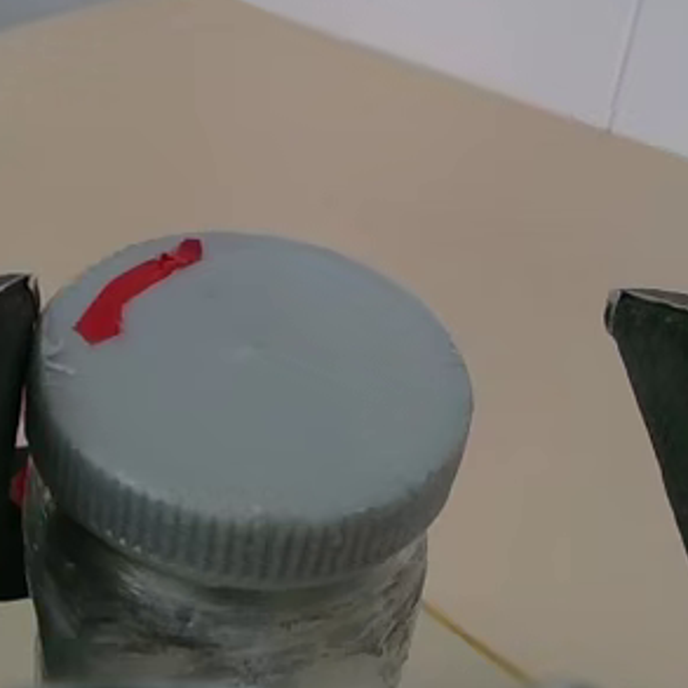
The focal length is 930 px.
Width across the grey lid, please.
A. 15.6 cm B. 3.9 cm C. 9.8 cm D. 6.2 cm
B

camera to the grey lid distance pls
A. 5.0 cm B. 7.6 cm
B

